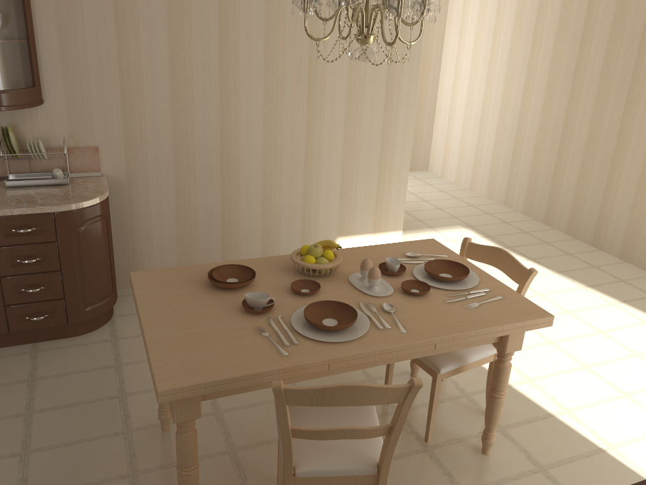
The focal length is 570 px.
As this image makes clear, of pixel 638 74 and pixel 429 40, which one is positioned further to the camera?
pixel 429 40

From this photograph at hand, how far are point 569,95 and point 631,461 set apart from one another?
374cm

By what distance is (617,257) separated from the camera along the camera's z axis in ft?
16.6

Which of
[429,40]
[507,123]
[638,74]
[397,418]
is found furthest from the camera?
[429,40]

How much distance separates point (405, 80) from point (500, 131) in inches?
95.8

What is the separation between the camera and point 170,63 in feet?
11.8

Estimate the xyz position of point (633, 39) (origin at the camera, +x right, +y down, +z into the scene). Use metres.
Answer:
(2.57, -1.68, 4.72)

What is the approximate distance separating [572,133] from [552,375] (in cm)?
296

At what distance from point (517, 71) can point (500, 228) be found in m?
1.71

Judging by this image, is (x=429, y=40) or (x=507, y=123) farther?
(x=429, y=40)

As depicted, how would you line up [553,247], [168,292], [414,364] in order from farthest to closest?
[553,247] > [414,364] > [168,292]

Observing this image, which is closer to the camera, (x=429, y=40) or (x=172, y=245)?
(x=172, y=245)

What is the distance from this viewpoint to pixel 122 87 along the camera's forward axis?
11.6 ft

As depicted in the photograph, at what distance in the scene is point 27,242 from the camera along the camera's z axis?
3088 mm

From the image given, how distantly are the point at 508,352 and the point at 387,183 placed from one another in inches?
92.5

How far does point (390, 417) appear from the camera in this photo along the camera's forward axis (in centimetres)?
287

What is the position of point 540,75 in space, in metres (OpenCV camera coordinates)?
(2.17, -1.66, 5.70)

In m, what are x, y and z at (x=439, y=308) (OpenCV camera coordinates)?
(0.47, 0.27, 2.33)

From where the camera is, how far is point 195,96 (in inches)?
147

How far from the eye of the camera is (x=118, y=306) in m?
3.78

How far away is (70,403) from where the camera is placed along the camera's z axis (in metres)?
2.84

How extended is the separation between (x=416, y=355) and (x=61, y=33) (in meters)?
2.74

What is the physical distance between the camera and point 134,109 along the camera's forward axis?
3.62 meters
